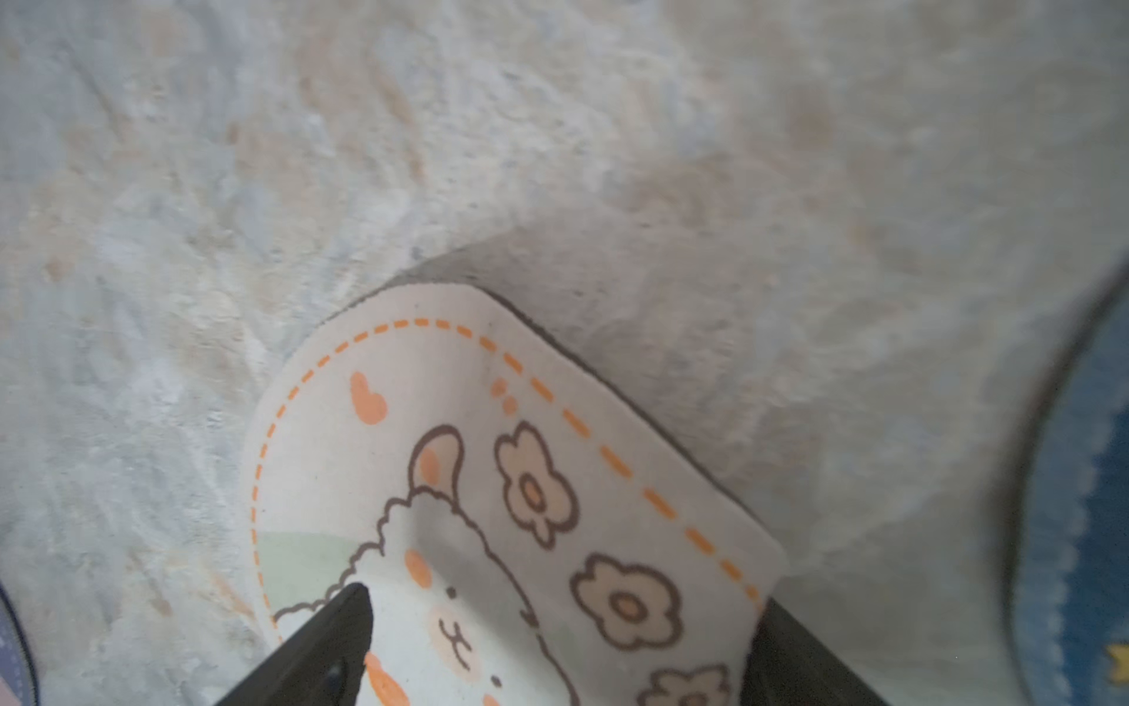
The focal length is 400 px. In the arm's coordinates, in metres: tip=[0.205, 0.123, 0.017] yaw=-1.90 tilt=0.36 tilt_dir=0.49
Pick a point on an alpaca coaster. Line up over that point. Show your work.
Alpaca coaster: at (456, 474)
Where the gripper would land: (554, 591)
Error right in the image ≈ -0.024 m
Error up in the image ≈ 0.026 m
Image right, in the arm's axes = (cos(yaw), sin(yaw)) = (cos(-1.90), sin(-1.90)) = (-0.323, -0.946)
Image up, in the arm's axes = (-sin(yaw), cos(yaw)) = (0.946, -0.323)
Move = error right × image right + error up × image up = -0.024 × (-0.323, -0.946) + 0.026 × (0.946, -0.323) = (0.032, 0.014) m
New position = tip + move = (0.205, 0.123) + (0.032, 0.014) = (0.237, 0.137) m
Distance to move = √(0.032² + 0.014²) = 0.035 m
Lined up before moving (within 0.02 m)? 0.035 ≥ 0.02, so no
